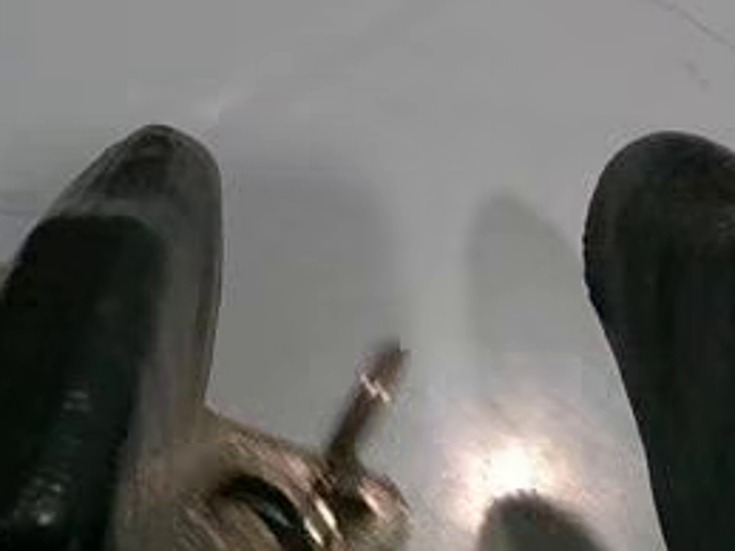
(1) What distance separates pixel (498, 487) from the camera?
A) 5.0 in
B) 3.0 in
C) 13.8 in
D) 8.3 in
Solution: A) 5.0 in
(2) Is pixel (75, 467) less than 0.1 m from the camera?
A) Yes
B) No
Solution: A) Yes
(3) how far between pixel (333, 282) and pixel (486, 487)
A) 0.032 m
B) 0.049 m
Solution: A) 0.032 m
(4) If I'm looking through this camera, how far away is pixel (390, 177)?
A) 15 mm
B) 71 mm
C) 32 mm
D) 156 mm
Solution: D) 156 mm
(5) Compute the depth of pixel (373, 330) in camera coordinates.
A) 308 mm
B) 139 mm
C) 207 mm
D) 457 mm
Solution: B) 139 mm
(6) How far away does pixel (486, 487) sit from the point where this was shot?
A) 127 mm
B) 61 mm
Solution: A) 127 mm
